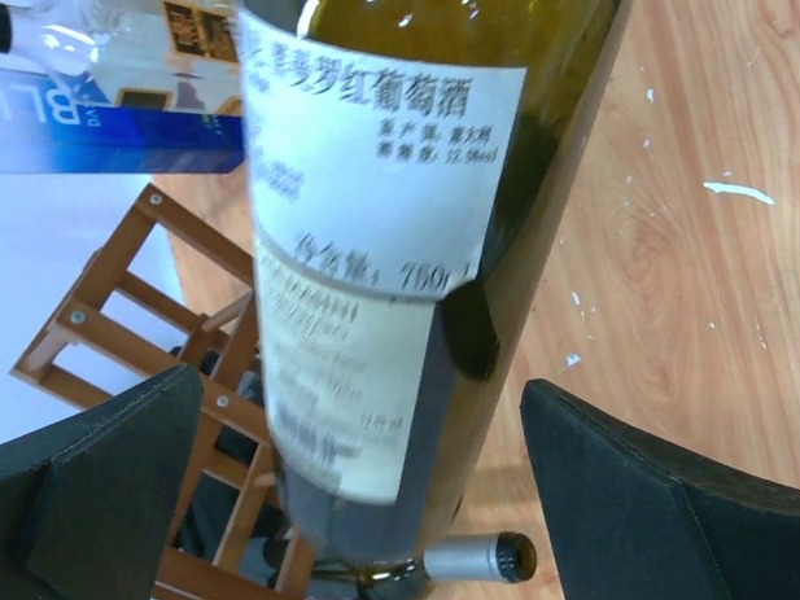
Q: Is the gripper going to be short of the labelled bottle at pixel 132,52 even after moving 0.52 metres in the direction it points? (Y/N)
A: N.
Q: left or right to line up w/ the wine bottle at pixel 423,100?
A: Right.
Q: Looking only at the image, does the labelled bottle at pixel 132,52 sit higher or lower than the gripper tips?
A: Higher.
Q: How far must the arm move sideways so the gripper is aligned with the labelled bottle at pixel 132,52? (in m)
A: Left: 0.158 metres.
